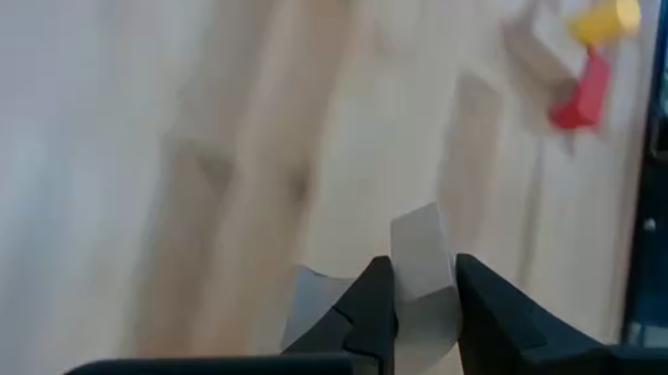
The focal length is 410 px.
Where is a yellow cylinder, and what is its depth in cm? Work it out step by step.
Pixel: (608, 21)
Edge pixels: (597, 4), (618, 38)
Size in the image = sqrt((618 - 597)**2 + (38 - 4)**2) = 40 px
True size ~ 3.1 cm
Depth = focal length * true size / size in the image = 410 * 3.1 / 40 = 31.8 cm
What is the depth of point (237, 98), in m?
0.230
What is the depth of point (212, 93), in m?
0.223
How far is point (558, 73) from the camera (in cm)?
32.2
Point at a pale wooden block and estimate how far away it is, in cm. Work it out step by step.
Pixel: (539, 40)
Edge pixels: (519, 19), (580, 75)
Size in the image = sqrt((580 - 519)**2 + (75 - 19)**2) = 83 px
True size ~ 6.6 cm
Depth = focal length * true size / size in the image = 410 * 6.6 / 83 = 32.6 cm
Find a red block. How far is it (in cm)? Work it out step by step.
Pixel: (574, 114)
Edge pixels: (566, 128), (607, 62)
Size in the image = sqrt((607 - 566)**2 + (128 - 62)**2) = 78 px
True size ~ 6.2 cm
Depth = focal length * true size / size in the image = 410 * 6.2 / 78 = 32.6 cm
